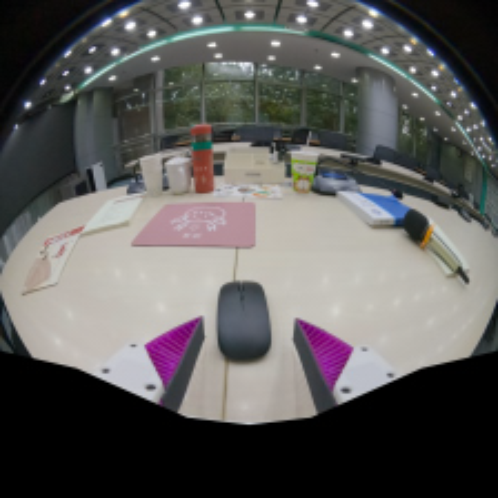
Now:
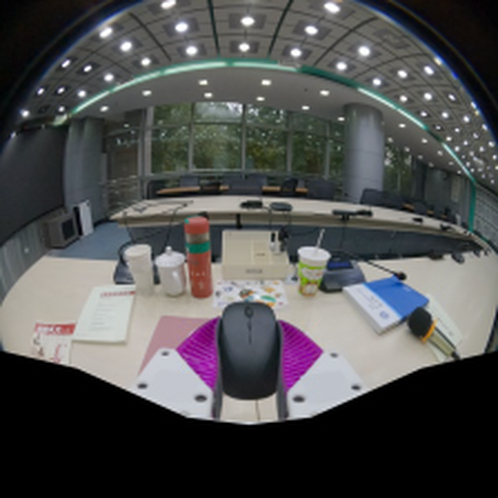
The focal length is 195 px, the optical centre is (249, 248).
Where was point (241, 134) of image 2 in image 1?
[254, 91]
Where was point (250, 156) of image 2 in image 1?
[265, 114]
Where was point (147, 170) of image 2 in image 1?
[160, 127]
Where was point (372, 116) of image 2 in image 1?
[384, 81]
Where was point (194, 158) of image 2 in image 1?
[207, 117]
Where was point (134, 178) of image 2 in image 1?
[147, 136]
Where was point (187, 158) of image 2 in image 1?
[201, 117]
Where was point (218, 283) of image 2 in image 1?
[220, 185]
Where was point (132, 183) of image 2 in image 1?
[145, 141]
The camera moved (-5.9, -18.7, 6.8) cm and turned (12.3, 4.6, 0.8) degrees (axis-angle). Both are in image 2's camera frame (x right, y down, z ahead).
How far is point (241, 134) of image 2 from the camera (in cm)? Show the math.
Same point in image 1: (254, 91)
Lens distortion: too large to triangulate
Depth by eye ≈ 450.3 cm
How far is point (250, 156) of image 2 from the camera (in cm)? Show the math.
Same point in image 1: (265, 114)
Lens distortion: too large to triangulate
Depth by eye ≈ 483.0 cm
